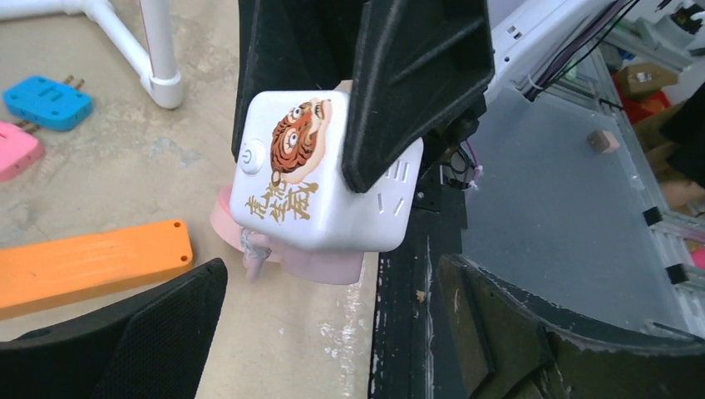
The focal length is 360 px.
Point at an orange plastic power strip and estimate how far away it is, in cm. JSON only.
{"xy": [62, 272], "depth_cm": 29.3}
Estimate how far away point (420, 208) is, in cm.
48.9
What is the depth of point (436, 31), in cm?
13.3
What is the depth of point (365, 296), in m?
0.407
